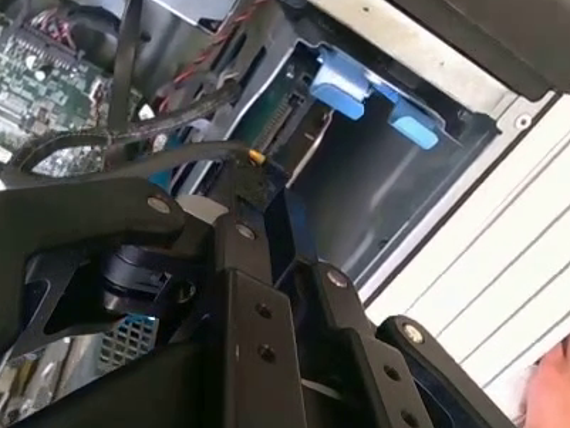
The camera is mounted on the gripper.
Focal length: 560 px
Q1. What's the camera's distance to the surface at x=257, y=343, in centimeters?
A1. 8.3 centimeters

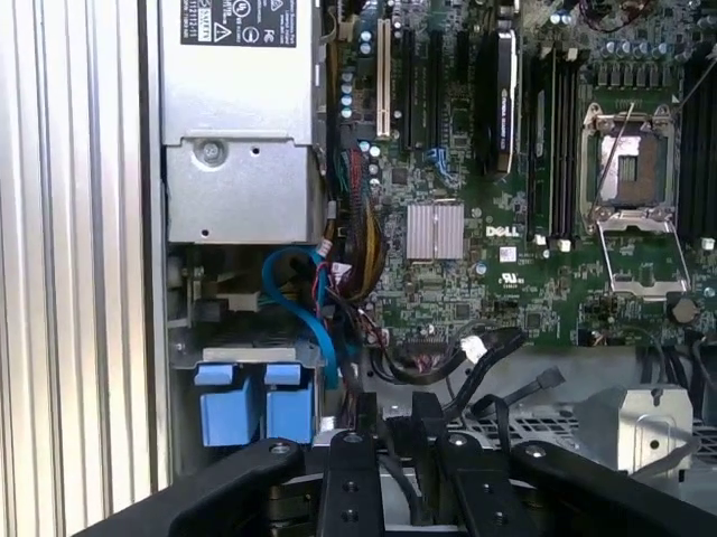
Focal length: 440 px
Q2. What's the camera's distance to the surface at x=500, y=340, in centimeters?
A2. 34.4 centimeters

